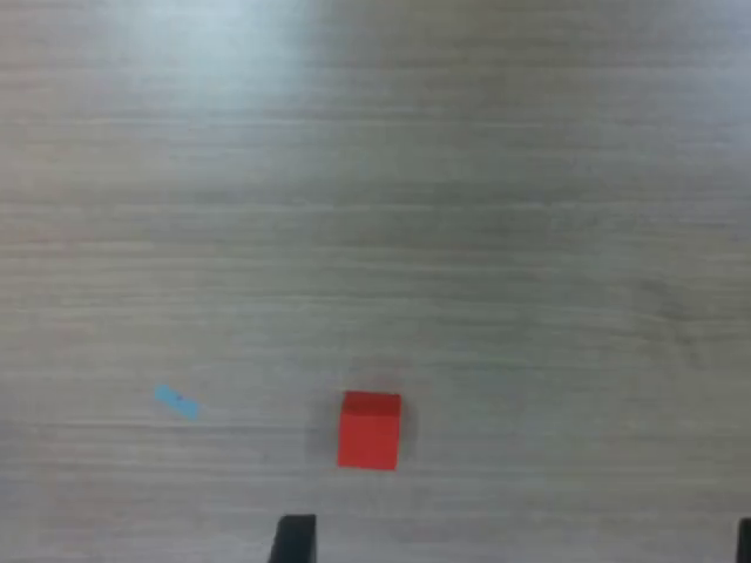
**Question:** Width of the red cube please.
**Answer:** 2.6 centimeters

